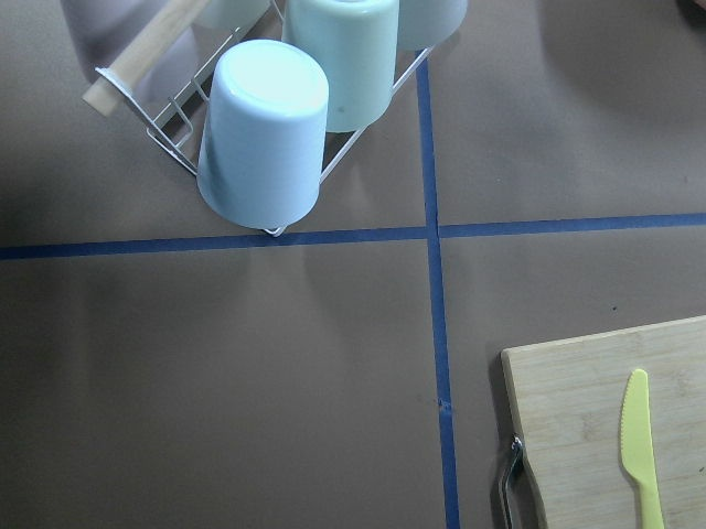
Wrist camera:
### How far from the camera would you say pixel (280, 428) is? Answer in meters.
0.38 m

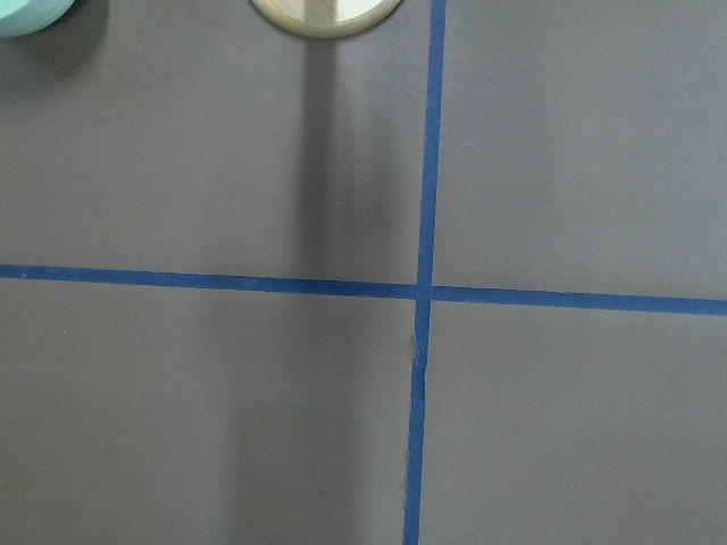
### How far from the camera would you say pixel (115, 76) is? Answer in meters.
0.38 m

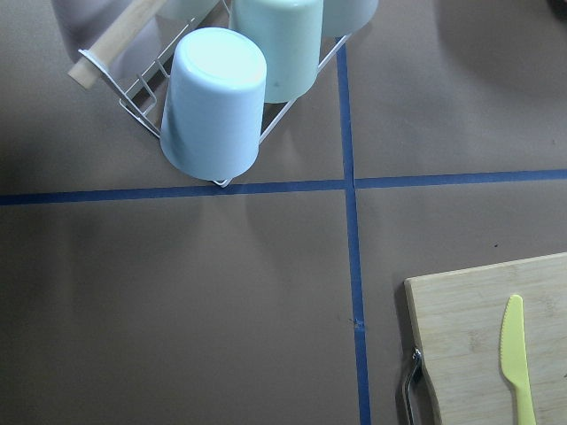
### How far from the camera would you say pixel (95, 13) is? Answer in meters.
0.26 m

